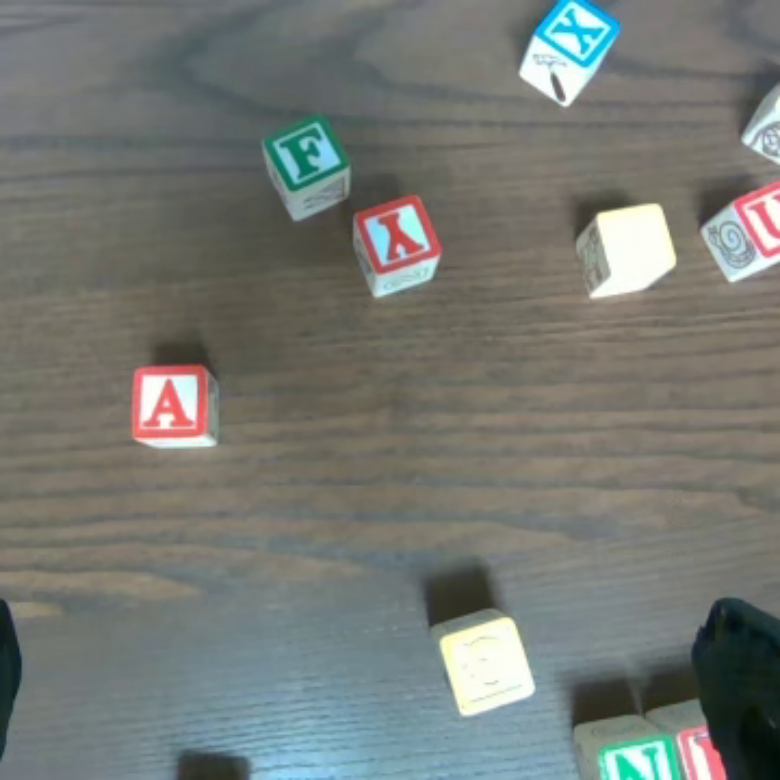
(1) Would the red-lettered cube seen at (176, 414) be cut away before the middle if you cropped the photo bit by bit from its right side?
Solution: no
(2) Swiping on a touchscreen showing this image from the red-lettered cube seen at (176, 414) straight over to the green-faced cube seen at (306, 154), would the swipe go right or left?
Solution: right
